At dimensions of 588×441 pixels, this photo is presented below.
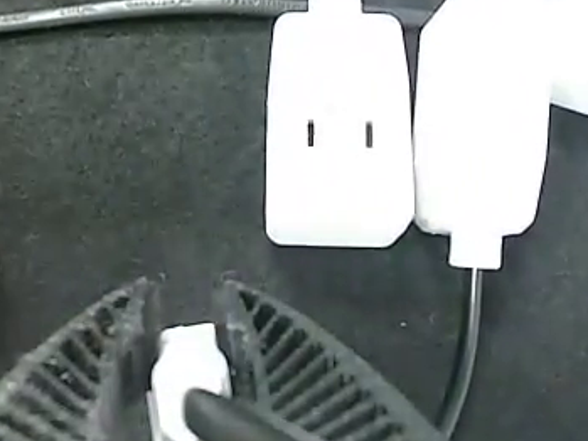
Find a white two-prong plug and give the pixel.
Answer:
(184, 430)

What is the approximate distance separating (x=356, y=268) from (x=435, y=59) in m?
0.048

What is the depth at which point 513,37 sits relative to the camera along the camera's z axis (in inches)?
6.02

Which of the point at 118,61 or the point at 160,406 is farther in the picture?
the point at 118,61

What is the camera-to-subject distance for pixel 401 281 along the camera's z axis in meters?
0.173

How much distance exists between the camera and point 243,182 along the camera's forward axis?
0.174m

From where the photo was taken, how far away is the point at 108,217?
0.561 ft

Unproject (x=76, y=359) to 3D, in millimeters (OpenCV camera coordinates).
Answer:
(-31, 20, 110)

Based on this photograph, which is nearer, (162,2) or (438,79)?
(438,79)

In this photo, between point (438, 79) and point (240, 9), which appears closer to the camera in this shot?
point (438, 79)

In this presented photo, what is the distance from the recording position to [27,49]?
0.580ft

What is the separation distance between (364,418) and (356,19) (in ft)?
0.310

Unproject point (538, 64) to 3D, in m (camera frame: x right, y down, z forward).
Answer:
(0.047, -0.030, 0.153)

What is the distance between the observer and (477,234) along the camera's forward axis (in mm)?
155

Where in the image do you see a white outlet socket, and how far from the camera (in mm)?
[337,138], 156 mm

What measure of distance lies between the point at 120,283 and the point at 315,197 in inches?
1.94

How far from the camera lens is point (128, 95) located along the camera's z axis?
176 mm

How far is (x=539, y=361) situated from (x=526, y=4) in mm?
76

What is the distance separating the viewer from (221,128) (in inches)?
6.94
